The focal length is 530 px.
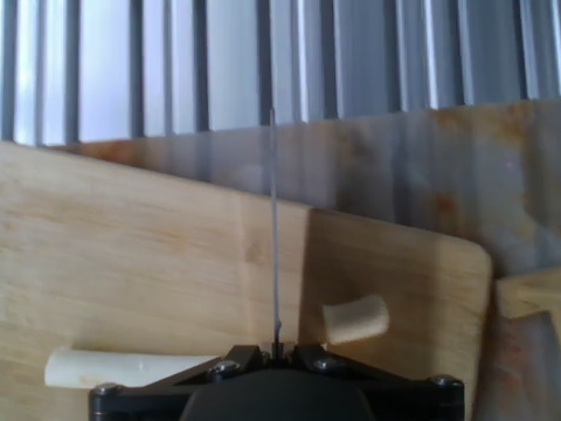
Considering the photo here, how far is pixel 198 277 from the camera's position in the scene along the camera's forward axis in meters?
0.23

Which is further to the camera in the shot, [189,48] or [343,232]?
[189,48]

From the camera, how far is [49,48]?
0.29 m

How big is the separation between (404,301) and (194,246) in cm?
9.6

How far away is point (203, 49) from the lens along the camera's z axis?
281 millimetres

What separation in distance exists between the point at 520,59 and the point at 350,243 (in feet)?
0.44

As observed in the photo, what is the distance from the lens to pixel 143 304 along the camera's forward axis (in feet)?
0.74

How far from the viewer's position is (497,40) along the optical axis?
0.891 ft

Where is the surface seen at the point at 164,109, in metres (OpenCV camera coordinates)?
(-0.061, -0.053, 0.279)

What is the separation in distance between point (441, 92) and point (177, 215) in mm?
147

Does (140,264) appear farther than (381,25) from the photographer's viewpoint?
No

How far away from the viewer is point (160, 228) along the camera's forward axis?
0.23 m

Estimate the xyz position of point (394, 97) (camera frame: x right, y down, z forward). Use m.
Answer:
(0.059, -0.058, 0.270)

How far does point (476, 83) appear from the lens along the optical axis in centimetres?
27.0

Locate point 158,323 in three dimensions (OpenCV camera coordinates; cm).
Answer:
(-5.1, 4.7, 22.4)

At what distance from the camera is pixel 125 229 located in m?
0.23

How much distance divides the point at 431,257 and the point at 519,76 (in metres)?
0.11

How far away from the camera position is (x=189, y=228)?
0.23 meters

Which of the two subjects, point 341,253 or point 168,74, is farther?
point 168,74

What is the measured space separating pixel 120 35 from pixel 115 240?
12.2 cm

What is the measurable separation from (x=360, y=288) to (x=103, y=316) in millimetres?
111
